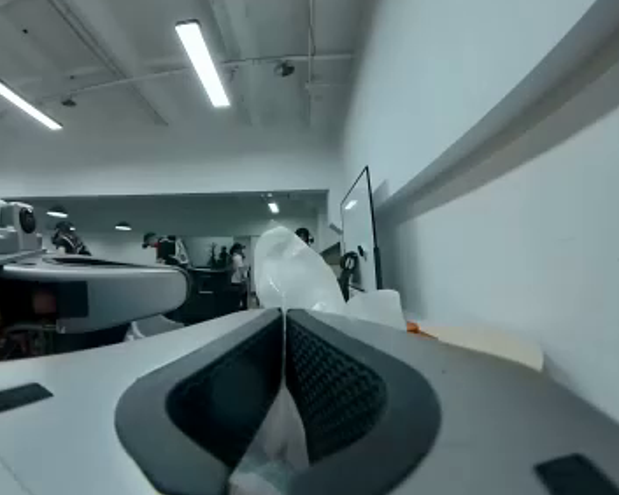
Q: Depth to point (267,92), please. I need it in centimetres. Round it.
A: 297 cm
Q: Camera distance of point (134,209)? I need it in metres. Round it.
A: 4.94 m
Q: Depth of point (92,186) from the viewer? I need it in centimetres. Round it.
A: 352 cm
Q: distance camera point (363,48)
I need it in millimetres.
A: 1820 mm
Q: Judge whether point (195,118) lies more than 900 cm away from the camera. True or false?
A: false
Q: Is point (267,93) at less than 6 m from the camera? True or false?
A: true
